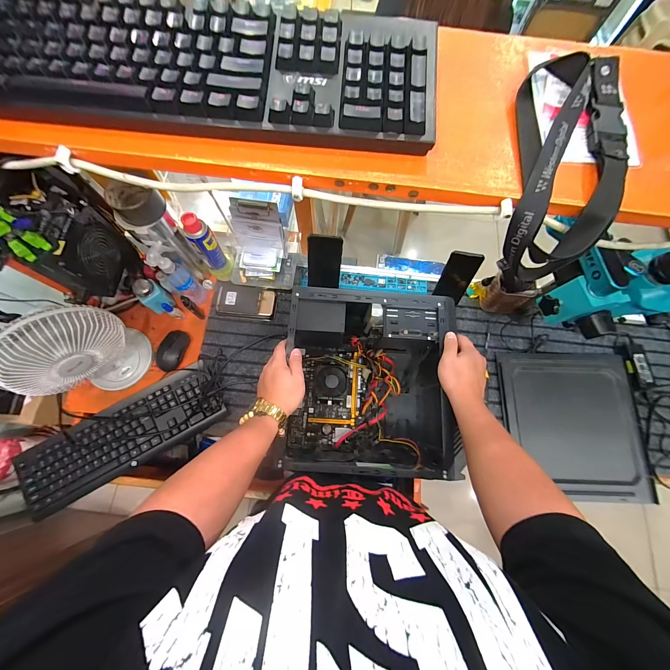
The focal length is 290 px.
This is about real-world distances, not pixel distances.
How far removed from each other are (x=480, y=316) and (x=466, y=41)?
590 mm

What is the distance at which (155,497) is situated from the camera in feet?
1.080

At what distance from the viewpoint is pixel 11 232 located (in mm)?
477

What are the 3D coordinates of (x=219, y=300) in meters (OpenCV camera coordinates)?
(-0.293, -0.088, 0.738)

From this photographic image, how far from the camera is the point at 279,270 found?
2.351ft

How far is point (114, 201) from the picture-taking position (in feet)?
1.732

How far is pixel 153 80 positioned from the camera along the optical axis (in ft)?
0.810

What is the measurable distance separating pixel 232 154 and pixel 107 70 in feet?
0.388

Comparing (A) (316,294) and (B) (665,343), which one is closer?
(A) (316,294)

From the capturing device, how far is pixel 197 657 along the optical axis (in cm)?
17.7

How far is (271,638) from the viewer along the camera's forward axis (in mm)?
189

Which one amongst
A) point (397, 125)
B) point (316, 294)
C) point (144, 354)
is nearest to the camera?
point (397, 125)

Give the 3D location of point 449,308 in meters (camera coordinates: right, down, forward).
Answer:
(0.232, -0.054, 0.589)

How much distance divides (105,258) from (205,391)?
364 millimetres

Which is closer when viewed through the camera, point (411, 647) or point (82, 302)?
point (411, 647)

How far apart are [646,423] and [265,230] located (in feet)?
3.167

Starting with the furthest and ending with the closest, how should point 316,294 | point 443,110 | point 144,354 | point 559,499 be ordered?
1. point 144,354
2. point 316,294
3. point 559,499
4. point 443,110

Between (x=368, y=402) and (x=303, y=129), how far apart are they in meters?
0.525

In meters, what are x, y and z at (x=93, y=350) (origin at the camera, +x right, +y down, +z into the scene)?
(-0.452, 0.029, 0.547)

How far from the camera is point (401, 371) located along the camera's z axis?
28.75 inches

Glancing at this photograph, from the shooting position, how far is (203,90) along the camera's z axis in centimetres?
24.9

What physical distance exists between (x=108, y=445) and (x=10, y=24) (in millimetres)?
692

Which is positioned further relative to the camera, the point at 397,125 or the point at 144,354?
the point at 144,354
